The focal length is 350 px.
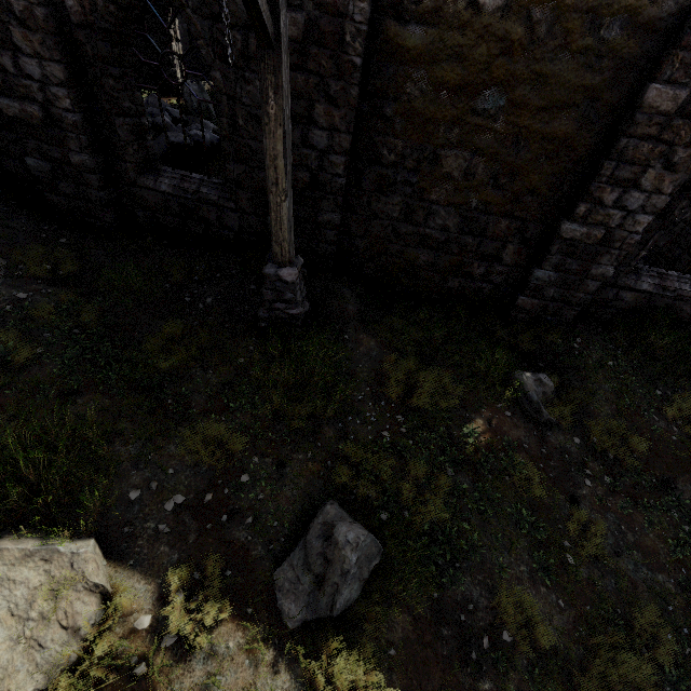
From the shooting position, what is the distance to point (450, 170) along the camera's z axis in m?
6.06

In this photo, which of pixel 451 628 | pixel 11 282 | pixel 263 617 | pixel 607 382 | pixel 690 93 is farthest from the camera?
pixel 607 382

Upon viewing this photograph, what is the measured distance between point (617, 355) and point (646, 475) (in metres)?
2.40

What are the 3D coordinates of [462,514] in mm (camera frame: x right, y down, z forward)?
(1591, 2294, 4691)

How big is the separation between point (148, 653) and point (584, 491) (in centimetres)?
606

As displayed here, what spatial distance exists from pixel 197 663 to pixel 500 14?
8153 mm

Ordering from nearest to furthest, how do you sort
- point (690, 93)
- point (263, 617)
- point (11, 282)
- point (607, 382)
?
1. point (263, 617)
2. point (690, 93)
3. point (11, 282)
4. point (607, 382)

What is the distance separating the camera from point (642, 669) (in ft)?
13.1

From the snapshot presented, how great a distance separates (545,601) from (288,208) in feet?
20.1

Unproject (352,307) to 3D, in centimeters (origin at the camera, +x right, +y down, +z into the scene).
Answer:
(14, -75, 680)

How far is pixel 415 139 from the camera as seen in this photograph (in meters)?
5.80

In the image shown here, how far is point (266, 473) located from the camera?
15.3ft

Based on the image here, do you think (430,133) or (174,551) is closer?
(174,551)

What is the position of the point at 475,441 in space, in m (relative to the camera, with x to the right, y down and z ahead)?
(2.17, 1.59, 5.75)

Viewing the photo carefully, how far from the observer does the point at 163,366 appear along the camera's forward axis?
17.2 ft

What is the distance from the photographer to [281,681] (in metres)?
3.11

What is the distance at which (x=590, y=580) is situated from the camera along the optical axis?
4.64 m

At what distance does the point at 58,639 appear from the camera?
2.75m

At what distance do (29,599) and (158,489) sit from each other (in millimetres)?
1299

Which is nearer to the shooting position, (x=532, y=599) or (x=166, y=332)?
(x=532, y=599)

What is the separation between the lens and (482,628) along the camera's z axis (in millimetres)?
4016

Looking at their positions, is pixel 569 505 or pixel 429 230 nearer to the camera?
pixel 569 505

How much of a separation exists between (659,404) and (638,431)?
0.82 m
